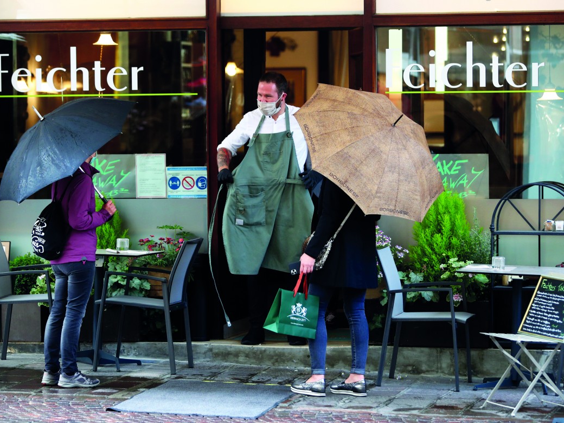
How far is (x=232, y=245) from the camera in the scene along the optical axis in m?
14.4

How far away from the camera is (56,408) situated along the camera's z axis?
1118 centimetres

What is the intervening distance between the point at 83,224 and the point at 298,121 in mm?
1867

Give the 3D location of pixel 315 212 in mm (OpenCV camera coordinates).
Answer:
(258, 6, 12897)

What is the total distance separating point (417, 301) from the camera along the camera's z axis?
13705 mm

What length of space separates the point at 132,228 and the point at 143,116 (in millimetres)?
1045

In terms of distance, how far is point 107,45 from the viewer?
15853mm

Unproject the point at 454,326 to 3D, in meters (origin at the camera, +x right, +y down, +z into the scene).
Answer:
(1.27, 0.84, 12.38)

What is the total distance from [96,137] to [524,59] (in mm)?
5023

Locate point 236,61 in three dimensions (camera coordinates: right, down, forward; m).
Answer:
(-0.42, -1.41, 15.87)

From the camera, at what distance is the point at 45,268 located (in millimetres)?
14496

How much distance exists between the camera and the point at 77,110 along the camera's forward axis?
1202cm

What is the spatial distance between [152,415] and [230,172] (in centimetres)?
454

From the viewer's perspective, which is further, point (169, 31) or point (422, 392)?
point (169, 31)

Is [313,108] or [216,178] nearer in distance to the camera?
[313,108]

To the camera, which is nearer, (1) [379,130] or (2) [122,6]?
(1) [379,130]

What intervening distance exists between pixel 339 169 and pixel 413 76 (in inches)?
189

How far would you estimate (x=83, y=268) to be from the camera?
1213 centimetres

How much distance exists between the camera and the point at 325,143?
11.0 metres

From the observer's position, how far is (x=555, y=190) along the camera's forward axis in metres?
14.5

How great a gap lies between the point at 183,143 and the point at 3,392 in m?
4.06
